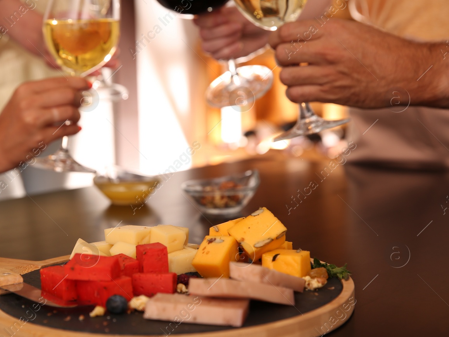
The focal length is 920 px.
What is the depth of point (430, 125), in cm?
132.2
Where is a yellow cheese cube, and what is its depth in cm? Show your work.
Pixel: (259, 233)
Edge pixels: (235, 239), (285, 227)
Apparent size = √((285 - 235)² + (239 - 227)²) = 51 px
Actual size ≈ 4.1 cm
Distance from the camera = focal length · actual size / apparent size = 920 · 4.1 / 51 = 74.0 cm
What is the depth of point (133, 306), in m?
0.67
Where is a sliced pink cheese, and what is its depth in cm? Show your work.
Pixel: (240, 290)
Edge pixels: (188, 284), (292, 296)
Apparent size = √((292 - 188)² + (296 - 284)²) = 105 px
Actual size ≈ 7.4 cm
Distance from the camera = focal length · actual size / apparent size = 920 · 7.4 / 105 = 64.8 cm
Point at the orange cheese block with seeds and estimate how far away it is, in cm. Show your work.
Pixel: (215, 256)
Edge pixels: (199, 272), (233, 237)
Apparent size = √((233 - 199)² + (272 - 237)²) = 49 px
Actual size ≈ 3.8 cm
Distance from the camera = focal length · actual size / apparent size = 920 · 3.8 / 49 = 71.3 cm
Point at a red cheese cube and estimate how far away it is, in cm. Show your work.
Pixel: (104, 290)
Edge pixels: (78, 294), (132, 287)
Apparent size = √((132 - 78)² + (294 - 287)²) = 54 px
Actual size ≈ 4.0 cm
Distance from the camera = focal length · actual size / apparent size = 920 · 4.0 / 54 = 68.1 cm
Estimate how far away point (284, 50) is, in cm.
93.2
